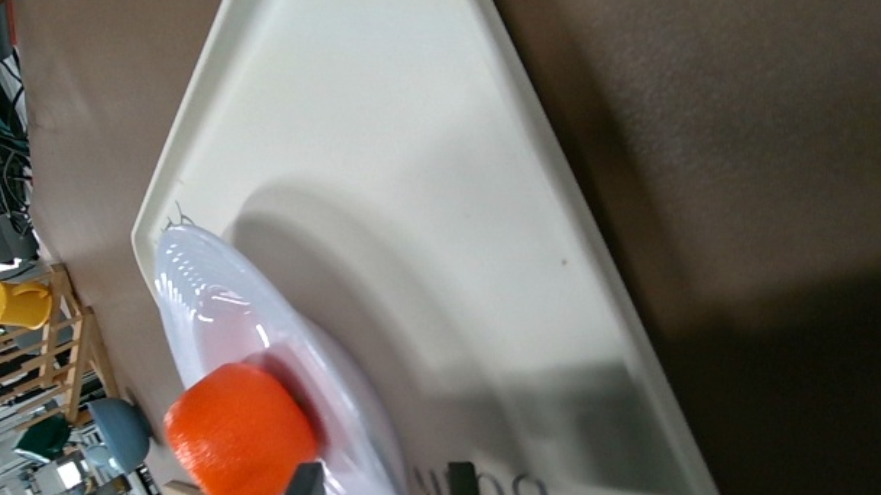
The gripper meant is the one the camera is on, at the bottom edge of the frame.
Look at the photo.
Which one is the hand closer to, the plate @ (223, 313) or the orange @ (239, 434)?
My pick is the orange.

